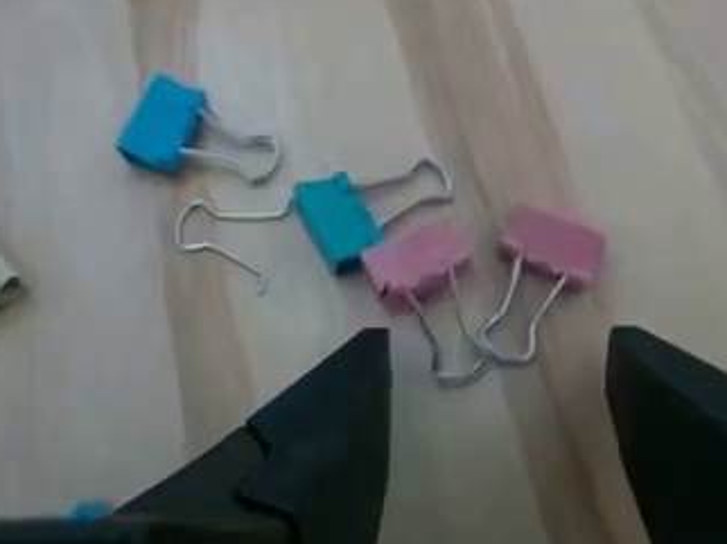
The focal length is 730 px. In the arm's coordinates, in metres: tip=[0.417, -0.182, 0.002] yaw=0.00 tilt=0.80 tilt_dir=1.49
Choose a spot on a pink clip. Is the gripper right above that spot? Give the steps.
Pink clip: pixel (558, 247)
Spot straight below the gripper: (488, 361)
Offset right in the picture ≈ 0.012 m
Offset up in the picture ≈ 0.019 m
Picture right, in the arm's axes = (cos(yaw), sin(yaw)) = (cos(0.00), sin(0.00)) = (1.000, 0.000)
Picture up, in the arm's axes = (-sin(yaw), cos(yaw)) = (0.000, 1.000)
Move = offset right × picture right + offset up × picture up = 0.012 × (1.000, 0.000) + 0.019 × (0.000, 1.000) = (0.012, 0.019) m
Goal = tip + move = (0.417, -0.182) + (0.012, 0.019) = (0.429, -0.163) m
Length of the move = √(0.012² + 0.019²) = 0.022 m
Lined up (within 0.02 m)? 0.022 ≥ 0.02, so no
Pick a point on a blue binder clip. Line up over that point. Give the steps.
Blue binder clip: pixel (172, 113)
Spot straight below the gripper: (488, 361)
Offset right in the picture ≈ -0.054 m
Offset up in the picture ≈ 0.042 m
Picture right, in the arm's axes = (cos(yaw), sin(yaw)) = (cos(0.00), sin(0.00)) = (1.000, 0.000)
Picture up, in the arm's axes = (-sin(yaw), cos(yaw)) = (0.000, 1.000)
Move = offset right × picture right + offset up × picture up = -0.054 × (1.000, 0.000) + 0.042 × (0.000, 1.000) = (-0.054, 0.042) m
Goal = tip + move = (0.417, -0.182) + (-0.054, 0.042) = (0.363, -0.140) m
Length of the move = √((-0.054)² + 0.042²) = 0.068 m
Lined up already (within 0.02 m)? 0.068 ≥ 0.02, so no
